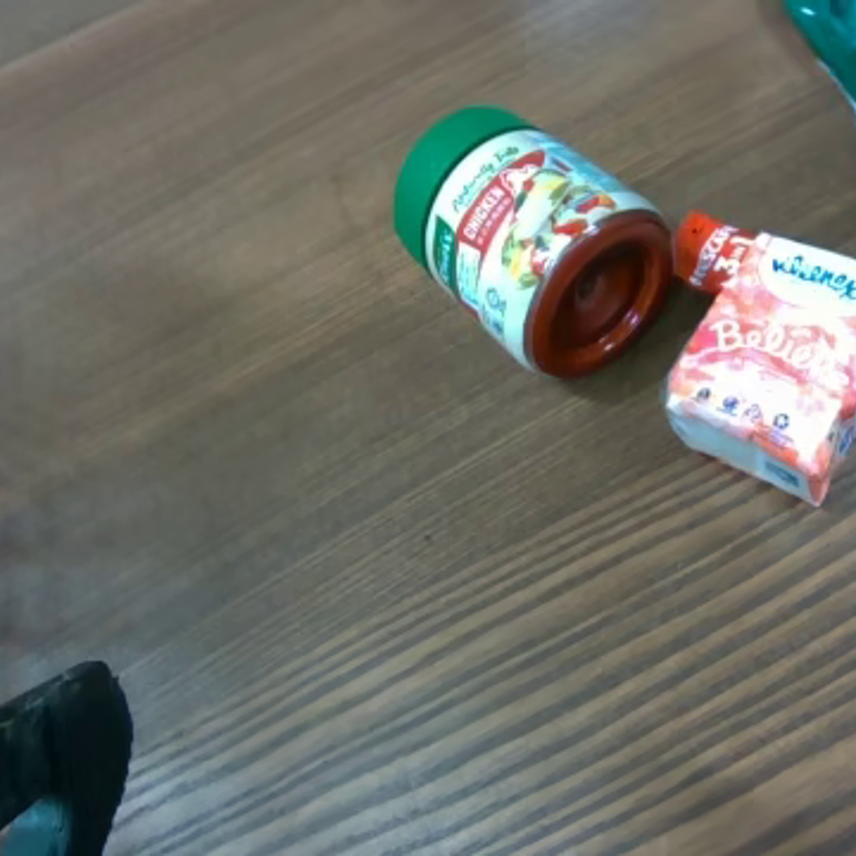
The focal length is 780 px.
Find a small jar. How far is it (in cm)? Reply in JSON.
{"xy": [538, 238], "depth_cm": 22.9}
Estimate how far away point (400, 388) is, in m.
0.29
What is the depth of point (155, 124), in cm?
42.9
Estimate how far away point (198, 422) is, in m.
0.30
